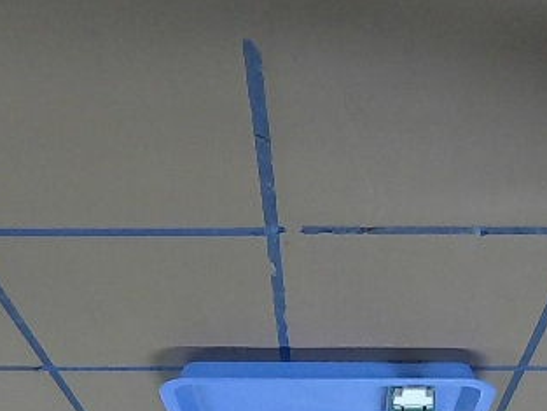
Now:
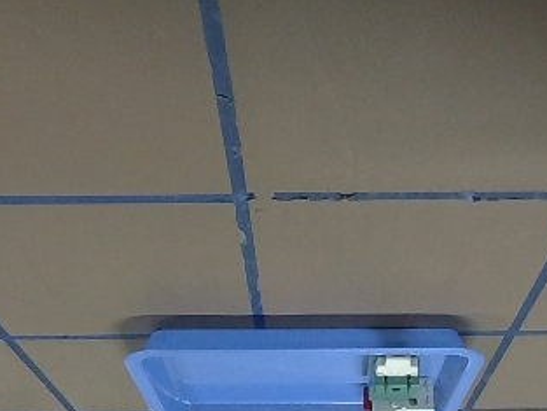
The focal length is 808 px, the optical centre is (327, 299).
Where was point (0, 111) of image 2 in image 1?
[68, 150]
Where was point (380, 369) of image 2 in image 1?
[397, 401]
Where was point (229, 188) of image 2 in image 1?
[263, 221]
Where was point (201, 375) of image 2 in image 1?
[229, 409]
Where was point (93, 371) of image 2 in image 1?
[128, 404]
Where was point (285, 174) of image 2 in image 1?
[313, 209]
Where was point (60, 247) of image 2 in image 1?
[108, 278]
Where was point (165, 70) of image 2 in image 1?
[212, 114]
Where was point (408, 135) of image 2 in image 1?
[421, 173]
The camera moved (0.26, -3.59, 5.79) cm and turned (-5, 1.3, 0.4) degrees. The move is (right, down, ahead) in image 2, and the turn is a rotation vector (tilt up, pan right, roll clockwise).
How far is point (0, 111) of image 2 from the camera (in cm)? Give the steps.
In image 1: (68, 150)
Lens distortion: small
Without the rotation = (68, 150) rotated by (5, -1.3, -0.4) degrees = (41, 76)
Parallax in x = 41 - 0 = 41 px
Pixels from centre = 41 - 327 = -286 px
Depth = (focal length · move right - pixels from centre · move ahead) / parallax = (808 · 0.26 - (-286) · 5.79) / 41 = (210.08 - (-1655.94)) / 41 = 1866.02 / 41 = 45.5 cm
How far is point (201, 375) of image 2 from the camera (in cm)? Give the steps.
In image 1: (229, 409)
Lens distortion: small
Without the rotation = (229, 409) rotated by (5, -1.3, -0.4) degrees = (212, 339)
Parallax in y = 339 - 375 = -36 px
Pixels from centre = 339 - 299 = 40 px
Depth = (focal length · move down - pixels from centre · move ahead) / parallax = (808 · (-3.59) - 40 · 5.79) / (-36) = (-2900.72 - 231.6) / (-36) = -3132.32 / (-36) = 87.0 cm
